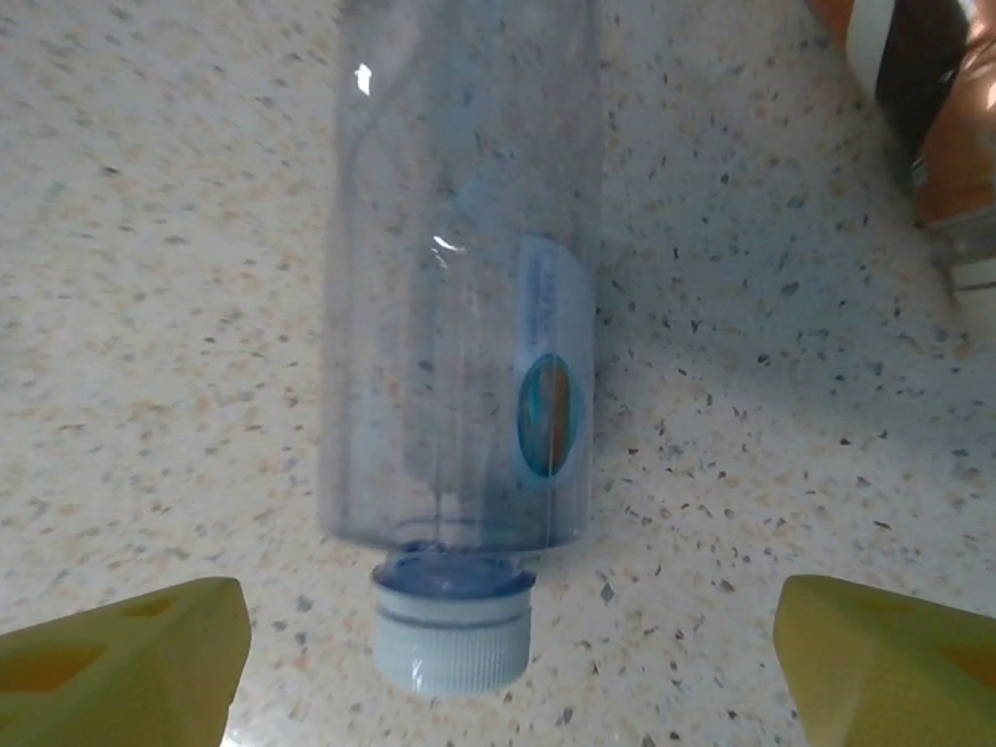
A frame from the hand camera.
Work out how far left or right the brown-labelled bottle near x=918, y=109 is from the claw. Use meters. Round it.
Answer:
right 0.08 m
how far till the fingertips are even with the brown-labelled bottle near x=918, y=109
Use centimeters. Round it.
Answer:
6 cm
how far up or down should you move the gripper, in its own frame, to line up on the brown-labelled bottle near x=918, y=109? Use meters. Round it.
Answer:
up 0.07 m
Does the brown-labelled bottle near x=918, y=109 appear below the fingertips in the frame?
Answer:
no
